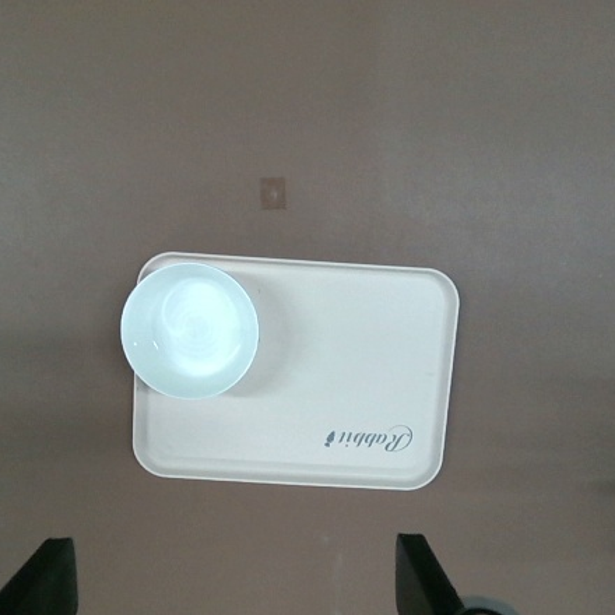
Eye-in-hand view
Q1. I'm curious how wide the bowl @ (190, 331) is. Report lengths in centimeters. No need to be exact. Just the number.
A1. 12

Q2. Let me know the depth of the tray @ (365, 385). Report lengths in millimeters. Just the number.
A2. 532

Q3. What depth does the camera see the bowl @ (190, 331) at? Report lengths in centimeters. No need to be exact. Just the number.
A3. 51

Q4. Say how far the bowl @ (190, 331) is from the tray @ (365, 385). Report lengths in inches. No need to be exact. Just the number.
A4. 7

